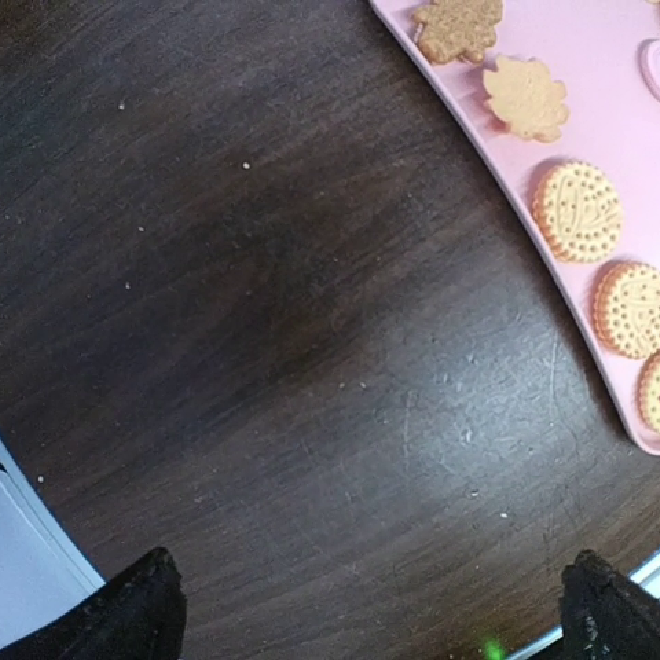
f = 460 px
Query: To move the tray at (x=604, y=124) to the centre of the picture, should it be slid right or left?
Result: left
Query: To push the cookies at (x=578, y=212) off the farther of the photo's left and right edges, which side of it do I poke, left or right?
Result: right
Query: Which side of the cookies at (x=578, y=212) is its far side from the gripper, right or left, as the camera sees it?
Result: right
